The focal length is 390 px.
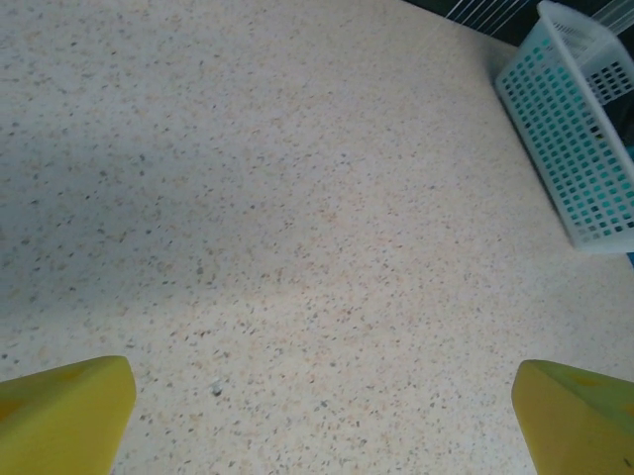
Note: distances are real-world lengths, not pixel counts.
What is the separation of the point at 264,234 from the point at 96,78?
0.500 ft

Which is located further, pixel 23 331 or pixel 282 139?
pixel 282 139

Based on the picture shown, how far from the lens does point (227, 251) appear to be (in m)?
0.26

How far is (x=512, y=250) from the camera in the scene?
1.399 ft

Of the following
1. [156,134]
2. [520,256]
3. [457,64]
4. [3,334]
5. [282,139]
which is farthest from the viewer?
[457,64]

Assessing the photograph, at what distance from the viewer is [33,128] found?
223 mm

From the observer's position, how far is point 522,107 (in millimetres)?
516

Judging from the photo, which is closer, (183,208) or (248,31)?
(183,208)

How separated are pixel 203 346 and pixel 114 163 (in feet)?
0.41

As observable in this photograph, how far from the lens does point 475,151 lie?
464 millimetres

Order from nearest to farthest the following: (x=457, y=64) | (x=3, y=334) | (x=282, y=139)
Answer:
(x=3, y=334)
(x=282, y=139)
(x=457, y=64)

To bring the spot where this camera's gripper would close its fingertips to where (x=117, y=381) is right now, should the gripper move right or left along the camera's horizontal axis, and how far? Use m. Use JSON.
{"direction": "left", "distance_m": 0.047}

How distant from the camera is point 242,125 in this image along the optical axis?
301 mm

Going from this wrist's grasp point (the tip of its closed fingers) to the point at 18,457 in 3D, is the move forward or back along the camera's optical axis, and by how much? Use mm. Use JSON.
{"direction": "back", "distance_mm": 32}

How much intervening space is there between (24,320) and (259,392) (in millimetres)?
130

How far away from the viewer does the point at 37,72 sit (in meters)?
0.24

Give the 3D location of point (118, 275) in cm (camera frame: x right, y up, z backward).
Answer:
(-11.3, -2.2, -21.8)

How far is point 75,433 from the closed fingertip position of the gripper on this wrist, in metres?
0.05

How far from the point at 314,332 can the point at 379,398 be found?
0.223 ft

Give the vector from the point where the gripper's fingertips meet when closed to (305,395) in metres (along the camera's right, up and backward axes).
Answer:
(-0.009, -0.068, -0.154)

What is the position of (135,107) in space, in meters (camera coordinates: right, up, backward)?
(-0.124, 0.088, -0.261)

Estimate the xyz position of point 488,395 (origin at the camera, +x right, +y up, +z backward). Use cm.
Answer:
(14.7, -13.6, -32.7)

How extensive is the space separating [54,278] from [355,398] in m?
0.20

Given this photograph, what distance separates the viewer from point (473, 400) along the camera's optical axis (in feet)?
1.04

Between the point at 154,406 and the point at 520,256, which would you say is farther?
the point at 520,256

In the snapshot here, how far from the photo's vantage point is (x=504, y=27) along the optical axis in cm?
61.2

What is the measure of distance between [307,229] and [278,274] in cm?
4.6
